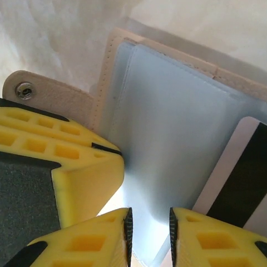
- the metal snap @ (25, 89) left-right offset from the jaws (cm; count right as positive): -7.1
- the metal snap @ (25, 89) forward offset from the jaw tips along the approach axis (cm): 5.4
